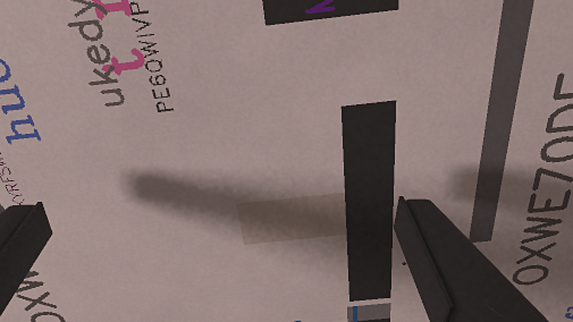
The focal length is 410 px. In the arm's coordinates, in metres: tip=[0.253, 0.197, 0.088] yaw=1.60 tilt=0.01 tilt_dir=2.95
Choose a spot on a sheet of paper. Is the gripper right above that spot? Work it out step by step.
Sheet of paper: pixel (272, 99)
Spot straight below the gripper: (228, 170)
Error right in the image ≈ 0.012 m
Error up in the image ≈ 0.020 m
Image right, in the arm's axes = (cos(yaw), sin(yaw)) = (cos(1.60), sin(1.60)) = (-0.029, 1.000)
Image up, in the arm's axes = (-sin(yaw), cos(yaw)) = (-1.000, -0.029)
Move = error right × image right + error up × image up = 0.012 × (-0.029, 1.000) + 0.020 × (-1.000, -0.029) = (-0.020, 0.011) m
Goal = tip + move = (0.253, 0.197) + (-0.020, 0.011) = (0.233, 0.208) m
Distance to move = √((-0.020)² + 0.011²) = 0.023 m
Lined up (within 0.02 m)? 0.023 ≥ 0.02, so no
